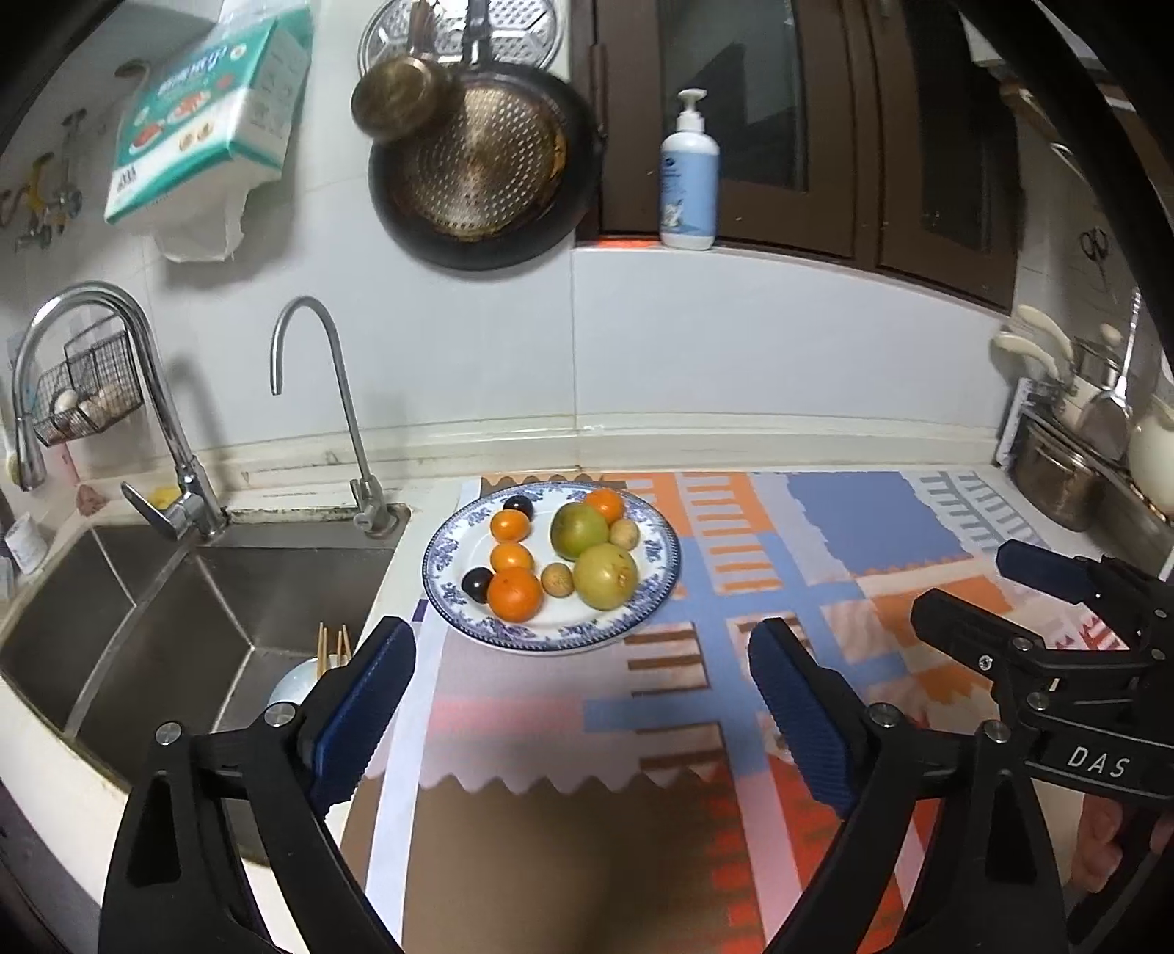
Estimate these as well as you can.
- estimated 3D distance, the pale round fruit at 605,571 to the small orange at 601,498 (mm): 108
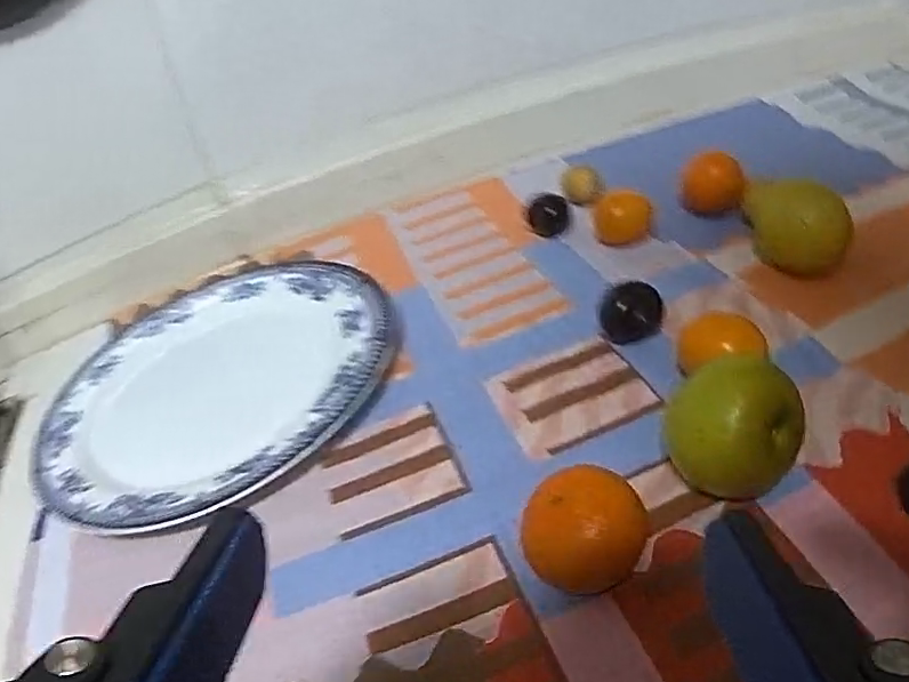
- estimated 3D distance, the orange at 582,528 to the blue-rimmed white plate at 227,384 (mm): 233
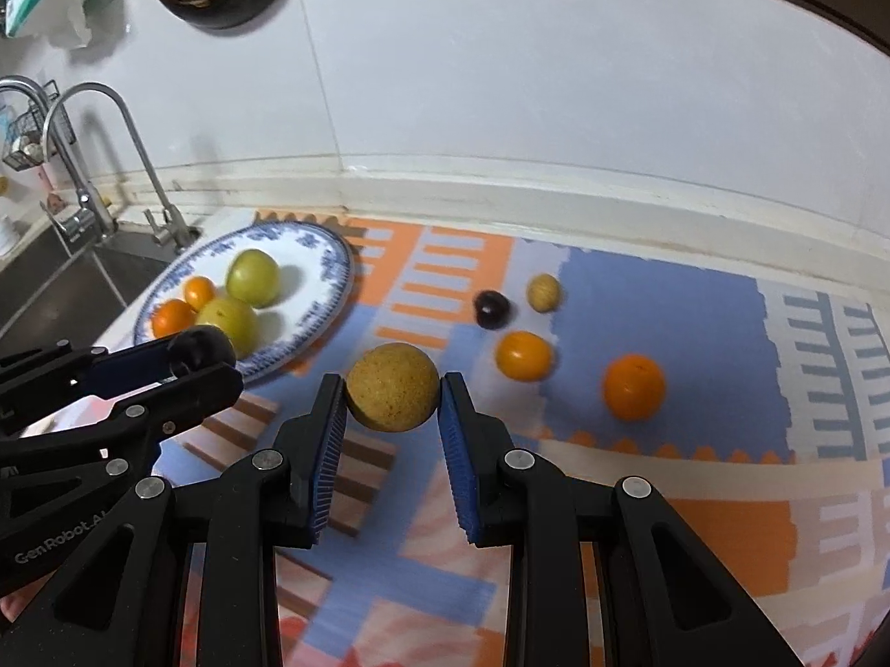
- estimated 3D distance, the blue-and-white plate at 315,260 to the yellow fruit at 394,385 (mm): 269
